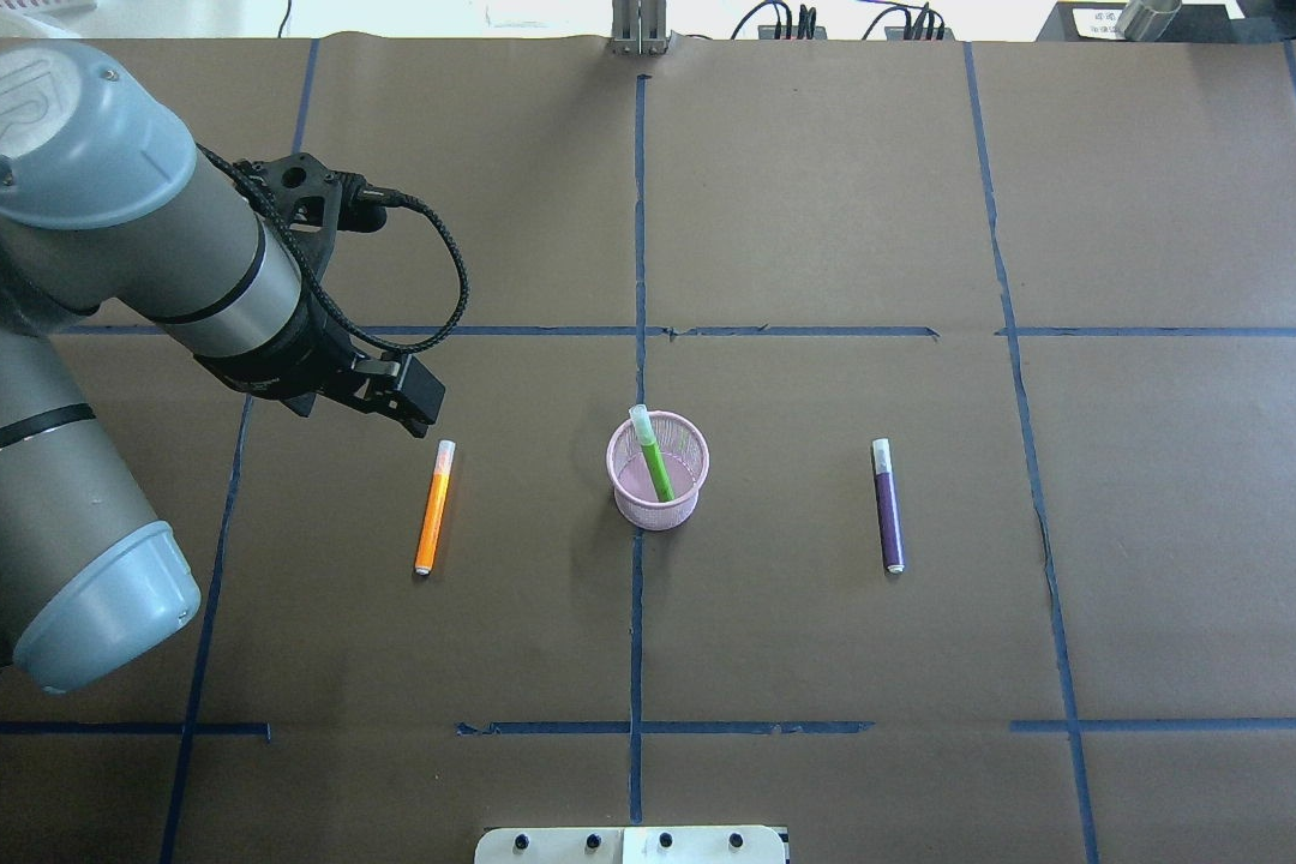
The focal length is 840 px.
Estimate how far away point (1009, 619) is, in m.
0.79
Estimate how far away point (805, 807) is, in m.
0.73
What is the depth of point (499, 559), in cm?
81.1
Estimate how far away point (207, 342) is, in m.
0.43
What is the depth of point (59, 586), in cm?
34.7
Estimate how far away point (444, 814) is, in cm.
73.2
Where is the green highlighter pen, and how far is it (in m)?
(640, 418), 0.754 m
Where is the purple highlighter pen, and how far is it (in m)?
(889, 514), 0.816 m
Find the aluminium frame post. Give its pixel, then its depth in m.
(639, 27), 0.992 m
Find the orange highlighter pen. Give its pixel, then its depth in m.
(444, 457), 0.841 m
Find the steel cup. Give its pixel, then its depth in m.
(1141, 21), 1.067 m
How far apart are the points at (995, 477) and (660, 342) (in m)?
0.37
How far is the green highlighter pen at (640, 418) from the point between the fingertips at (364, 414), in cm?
24.2
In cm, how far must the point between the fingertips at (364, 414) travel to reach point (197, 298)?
23.0
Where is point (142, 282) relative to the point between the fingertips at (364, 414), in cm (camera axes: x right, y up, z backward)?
-1.1, 5.4, 24.7
